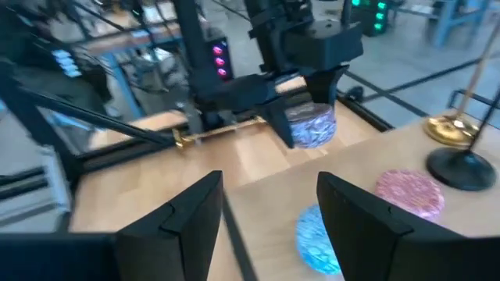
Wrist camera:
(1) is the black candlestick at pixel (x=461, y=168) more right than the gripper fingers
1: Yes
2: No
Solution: 1
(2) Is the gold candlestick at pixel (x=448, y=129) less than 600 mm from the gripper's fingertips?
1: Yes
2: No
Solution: 1
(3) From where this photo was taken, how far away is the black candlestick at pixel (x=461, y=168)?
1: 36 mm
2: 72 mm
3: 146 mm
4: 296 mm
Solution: 4
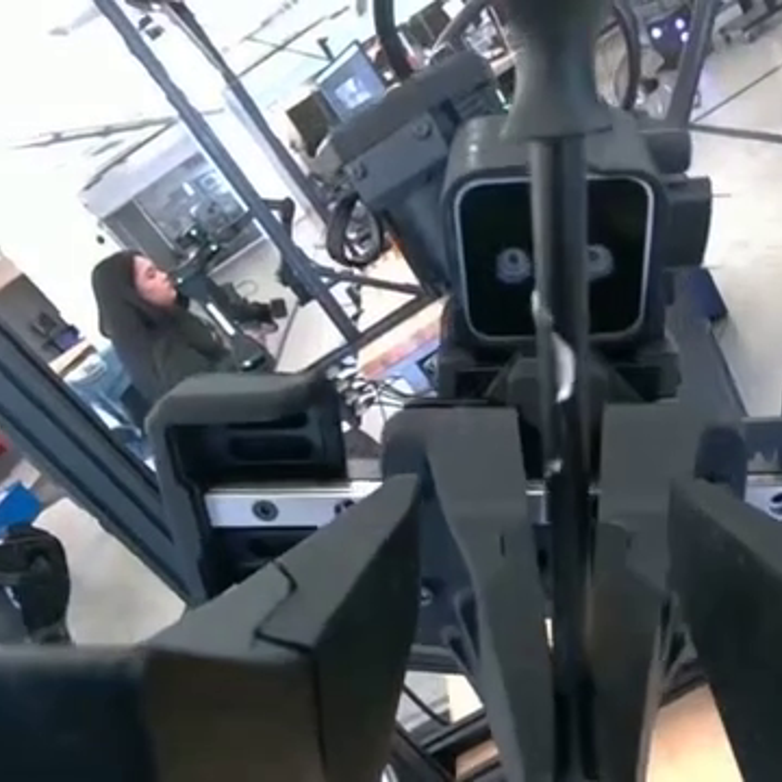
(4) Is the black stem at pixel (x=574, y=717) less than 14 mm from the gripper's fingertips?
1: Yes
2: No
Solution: 2
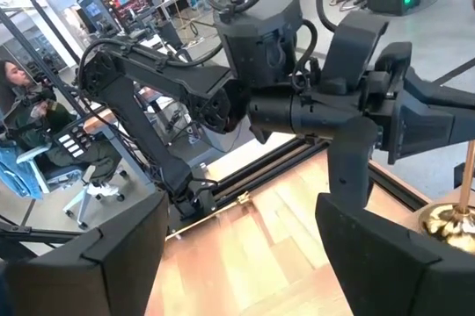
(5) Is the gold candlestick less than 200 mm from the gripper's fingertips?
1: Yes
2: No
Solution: 2
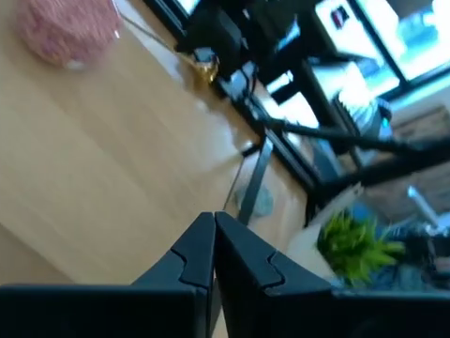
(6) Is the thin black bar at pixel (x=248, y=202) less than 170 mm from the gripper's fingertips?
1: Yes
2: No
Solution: 1
